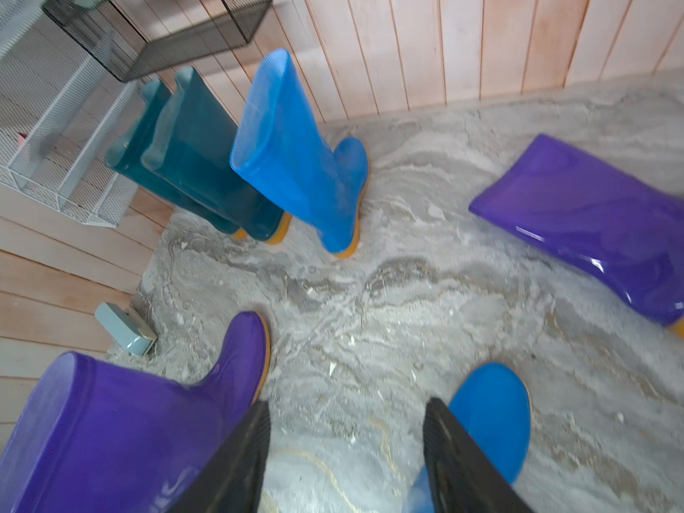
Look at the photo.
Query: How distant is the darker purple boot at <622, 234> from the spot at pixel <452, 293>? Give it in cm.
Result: 20.6
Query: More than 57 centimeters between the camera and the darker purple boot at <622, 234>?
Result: no
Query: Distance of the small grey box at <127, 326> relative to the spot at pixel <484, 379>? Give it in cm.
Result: 64.7
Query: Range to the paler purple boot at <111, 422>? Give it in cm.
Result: 27.8
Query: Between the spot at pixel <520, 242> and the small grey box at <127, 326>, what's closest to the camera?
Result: spot at pixel <520, 242>
